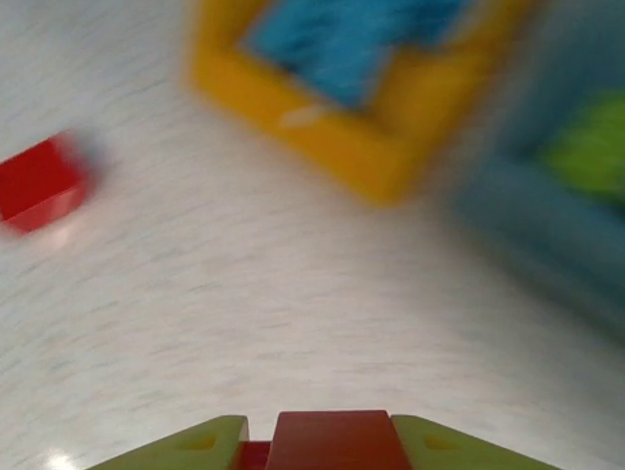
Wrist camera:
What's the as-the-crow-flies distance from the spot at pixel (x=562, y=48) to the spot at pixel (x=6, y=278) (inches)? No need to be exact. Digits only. 11
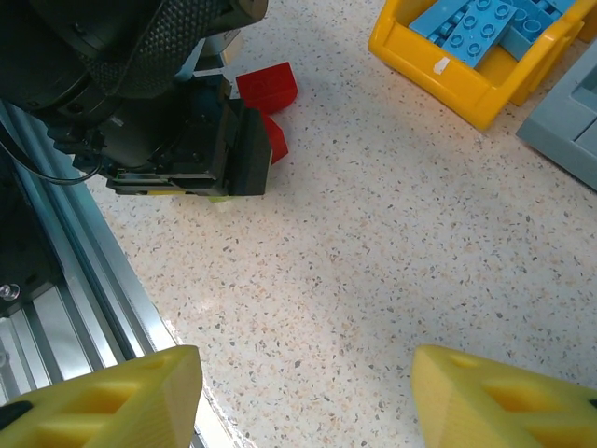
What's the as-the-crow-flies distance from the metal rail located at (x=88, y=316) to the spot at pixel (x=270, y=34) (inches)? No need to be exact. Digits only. 12
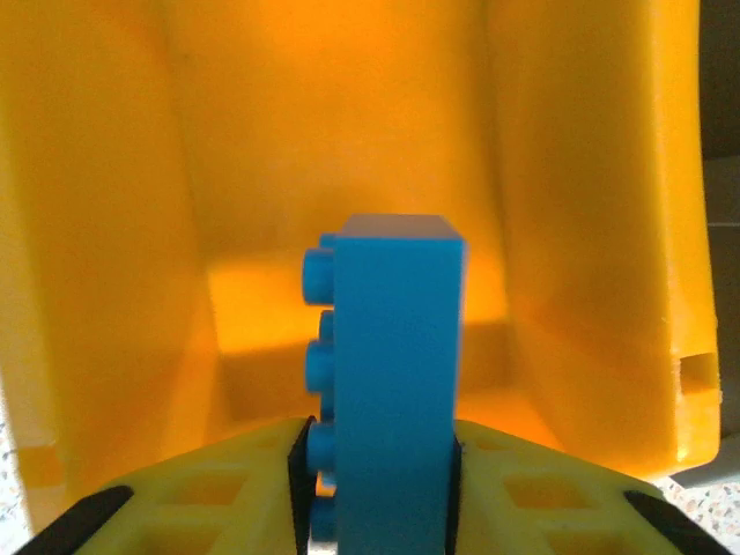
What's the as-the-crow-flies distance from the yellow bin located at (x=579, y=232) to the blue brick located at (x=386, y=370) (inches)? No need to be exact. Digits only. 2
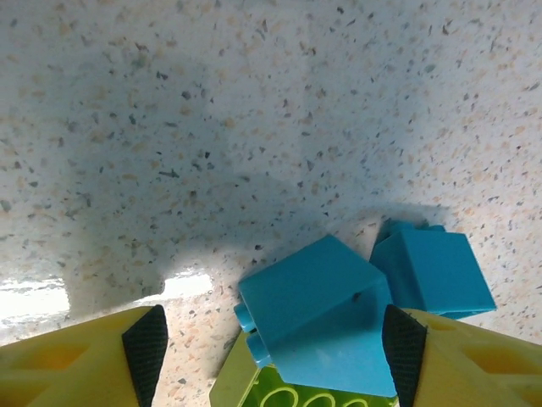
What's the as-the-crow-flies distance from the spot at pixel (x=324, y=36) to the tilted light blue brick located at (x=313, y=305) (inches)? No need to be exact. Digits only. 3
